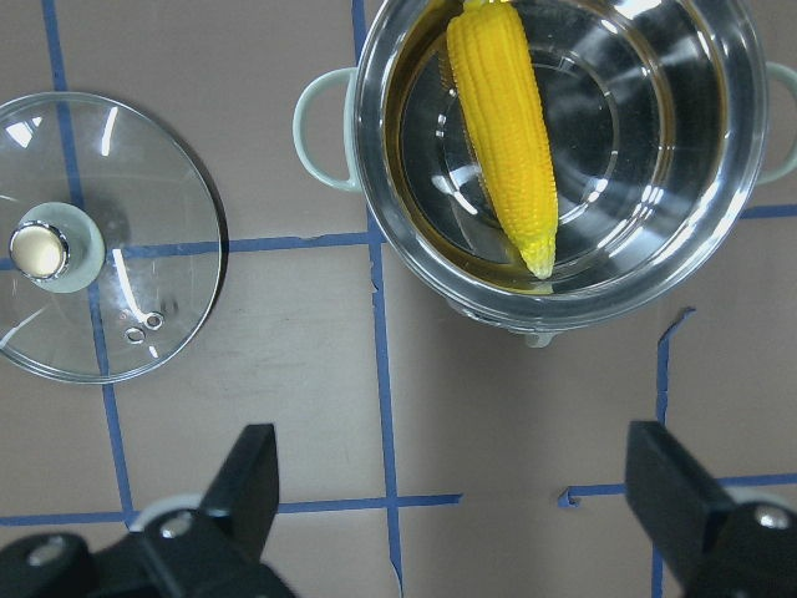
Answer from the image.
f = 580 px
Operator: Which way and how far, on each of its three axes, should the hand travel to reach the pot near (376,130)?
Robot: left: 3.5 cm, up: 9.6 cm, forward: 20.2 cm
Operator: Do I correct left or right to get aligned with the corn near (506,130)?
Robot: right
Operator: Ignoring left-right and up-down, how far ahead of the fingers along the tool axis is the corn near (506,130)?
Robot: 23.5 cm
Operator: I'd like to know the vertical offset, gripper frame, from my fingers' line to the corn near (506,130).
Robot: up: 9.8 cm
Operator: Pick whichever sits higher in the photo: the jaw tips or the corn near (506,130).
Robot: the corn near (506,130)
